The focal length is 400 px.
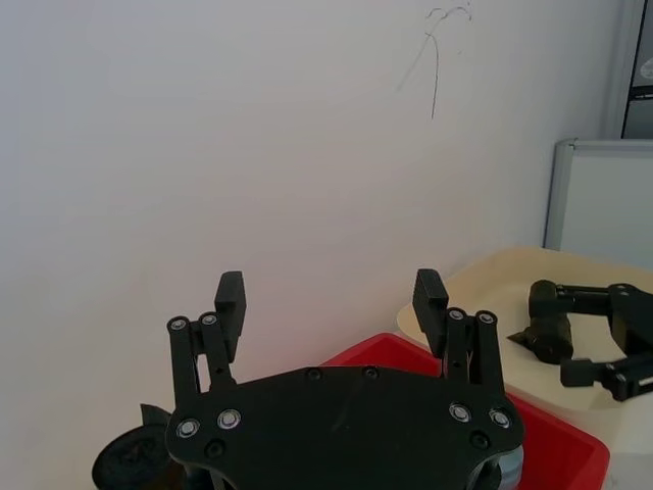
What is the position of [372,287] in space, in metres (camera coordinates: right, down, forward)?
(0.065, 0.054, 0.576)

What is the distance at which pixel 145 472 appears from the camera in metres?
0.21

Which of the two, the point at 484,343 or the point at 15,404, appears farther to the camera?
the point at 15,404

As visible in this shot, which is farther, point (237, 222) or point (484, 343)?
point (237, 222)

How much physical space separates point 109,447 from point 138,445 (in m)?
0.02

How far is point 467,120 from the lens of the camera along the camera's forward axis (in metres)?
0.63

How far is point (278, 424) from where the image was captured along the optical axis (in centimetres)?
9.9

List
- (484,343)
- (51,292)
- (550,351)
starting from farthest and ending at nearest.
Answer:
1. (550,351)
2. (51,292)
3. (484,343)

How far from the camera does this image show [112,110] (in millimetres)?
324

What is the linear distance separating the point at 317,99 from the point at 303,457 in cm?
41.5

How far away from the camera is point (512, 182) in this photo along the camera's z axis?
76.4 cm

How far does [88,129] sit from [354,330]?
403 mm

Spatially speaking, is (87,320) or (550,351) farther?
(550,351)

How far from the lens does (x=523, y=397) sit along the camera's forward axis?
367mm

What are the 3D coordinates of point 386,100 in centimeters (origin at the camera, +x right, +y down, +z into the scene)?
(7.5, -19.0, 51.2)

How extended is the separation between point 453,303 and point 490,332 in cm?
48.3

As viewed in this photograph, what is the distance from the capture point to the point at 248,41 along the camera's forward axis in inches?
15.06

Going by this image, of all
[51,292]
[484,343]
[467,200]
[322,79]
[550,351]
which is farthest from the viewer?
[467,200]

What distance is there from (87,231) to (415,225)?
1.414 feet

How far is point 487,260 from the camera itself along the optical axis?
2.141 feet

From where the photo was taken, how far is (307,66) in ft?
1.41

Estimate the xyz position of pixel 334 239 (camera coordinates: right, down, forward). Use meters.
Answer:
(0.009, -0.013, 0.509)

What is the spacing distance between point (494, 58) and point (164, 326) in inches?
24.39
